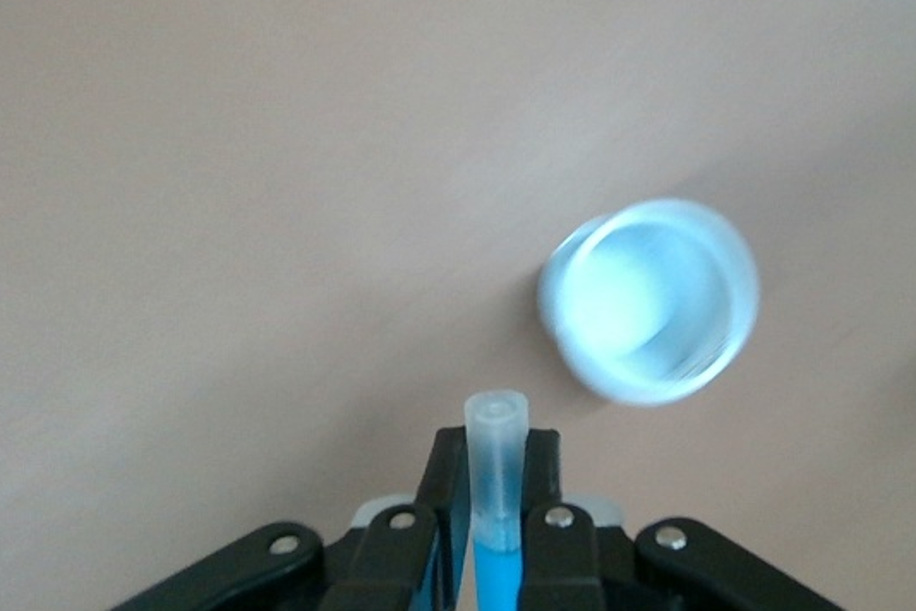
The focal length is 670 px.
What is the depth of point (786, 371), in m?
0.414
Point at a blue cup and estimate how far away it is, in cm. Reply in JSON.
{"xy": [649, 299], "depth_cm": 39.6}
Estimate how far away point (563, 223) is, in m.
0.404
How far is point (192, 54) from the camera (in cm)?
38.6
